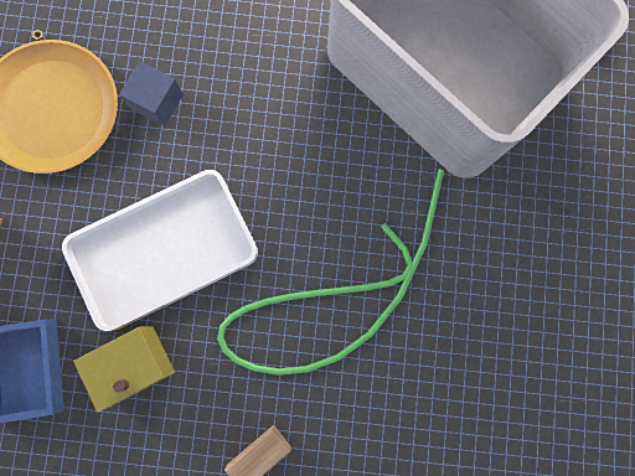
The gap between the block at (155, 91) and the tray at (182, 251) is 6 centimeters.
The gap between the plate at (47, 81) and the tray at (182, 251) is 6 centimeters.
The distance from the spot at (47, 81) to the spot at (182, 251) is 23 centimeters.
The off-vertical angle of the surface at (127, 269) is 90 degrees.
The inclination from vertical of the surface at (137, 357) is 90 degrees.
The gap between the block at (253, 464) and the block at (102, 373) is 10 centimeters.
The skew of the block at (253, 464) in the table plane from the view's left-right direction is 39 degrees.
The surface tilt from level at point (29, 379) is 0 degrees.
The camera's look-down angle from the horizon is 82 degrees.
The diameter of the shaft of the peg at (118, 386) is 1 centimeter.
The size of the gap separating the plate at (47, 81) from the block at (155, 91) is 1 centimeter.
